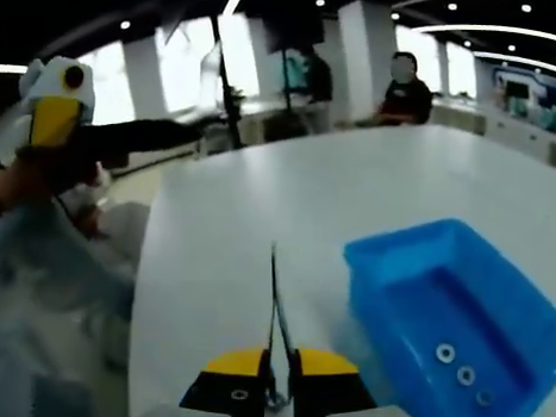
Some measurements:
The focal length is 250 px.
The surface at [118, 101] is how far from the camera?
a: 6.82 metres b: 1.61 metres c: 3.31 metres
Answer: c
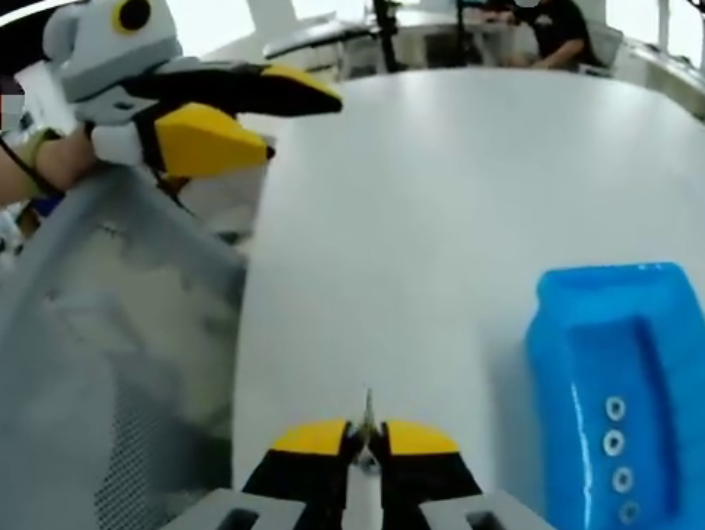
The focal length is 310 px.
The tray at [553, 378] is how far from the camera?
a: 0.21 metres b: 0.33 metres c: 0.13 metres d: 0.52 metres
Answer: c
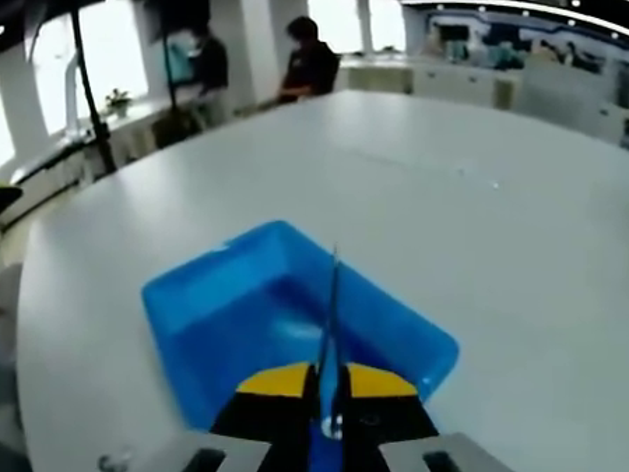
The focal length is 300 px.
The blue container at [222, 317] is how far from the camera?
a: 0.41 metres b: 0.23 metres c: 1.33 metres d: 0.74 metres
Answer: b
